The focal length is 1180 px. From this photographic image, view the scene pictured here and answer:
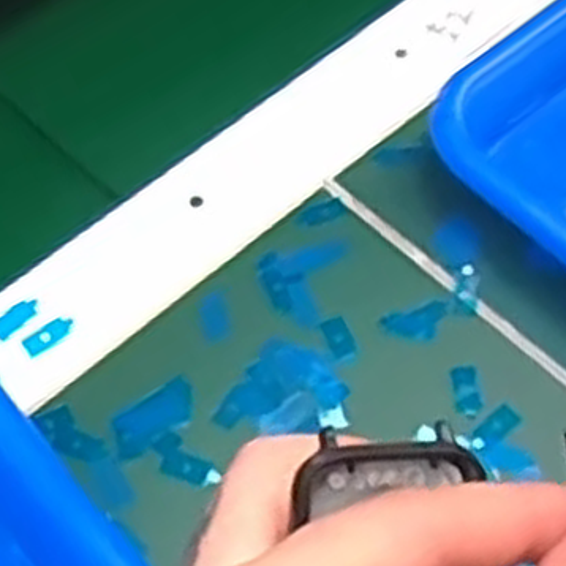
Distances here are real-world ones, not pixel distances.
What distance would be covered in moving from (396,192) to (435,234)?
0.071 ft

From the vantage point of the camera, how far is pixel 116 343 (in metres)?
0.365

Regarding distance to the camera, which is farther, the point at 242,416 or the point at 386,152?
the point at 386,152

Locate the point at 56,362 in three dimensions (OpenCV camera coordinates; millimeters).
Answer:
(-69, 24, 361)

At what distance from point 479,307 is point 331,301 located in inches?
1.85

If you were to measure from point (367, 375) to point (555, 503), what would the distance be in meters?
0.152

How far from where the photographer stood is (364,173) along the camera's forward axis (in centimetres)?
40.0

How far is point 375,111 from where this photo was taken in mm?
410

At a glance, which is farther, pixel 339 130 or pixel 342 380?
pixel 339 130

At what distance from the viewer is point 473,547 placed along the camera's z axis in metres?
0.202

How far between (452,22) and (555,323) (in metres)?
0.130

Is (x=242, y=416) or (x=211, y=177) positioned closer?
(x=242, y=416)

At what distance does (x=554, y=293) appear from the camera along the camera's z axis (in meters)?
0.376

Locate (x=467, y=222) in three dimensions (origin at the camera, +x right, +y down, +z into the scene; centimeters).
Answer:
(6.1, -2.0, 38.8)

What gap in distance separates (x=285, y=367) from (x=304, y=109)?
10.3 cm

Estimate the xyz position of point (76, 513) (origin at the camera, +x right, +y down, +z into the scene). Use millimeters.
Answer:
(-54, 60, 309)

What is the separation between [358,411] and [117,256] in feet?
0.308

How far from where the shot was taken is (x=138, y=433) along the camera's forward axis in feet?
1.151

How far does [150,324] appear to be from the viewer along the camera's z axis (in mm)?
370

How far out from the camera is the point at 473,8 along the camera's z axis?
0.439 meters

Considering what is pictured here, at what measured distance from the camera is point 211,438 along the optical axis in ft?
1.146
